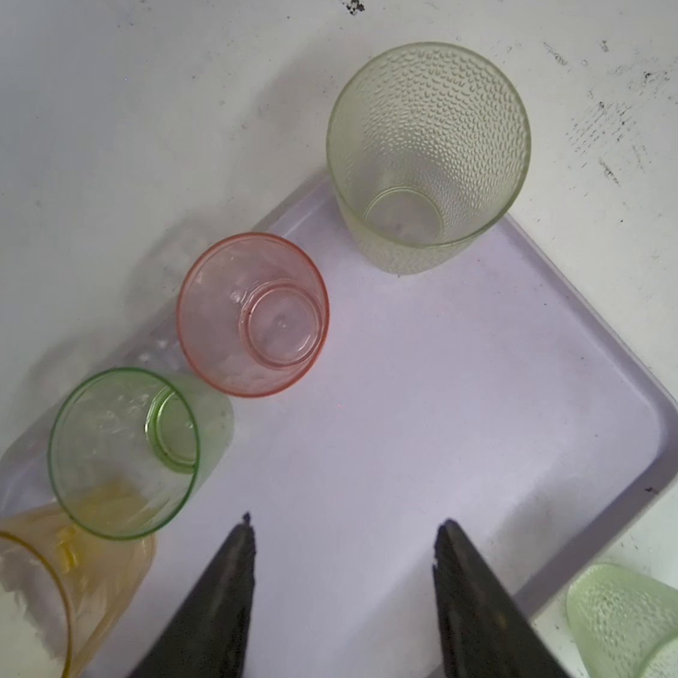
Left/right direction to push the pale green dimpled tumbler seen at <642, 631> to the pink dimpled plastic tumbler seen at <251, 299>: left.
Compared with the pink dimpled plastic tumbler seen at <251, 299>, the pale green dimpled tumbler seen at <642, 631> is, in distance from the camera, closer.
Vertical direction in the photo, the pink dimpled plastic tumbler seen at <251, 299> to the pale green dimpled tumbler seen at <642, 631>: down.
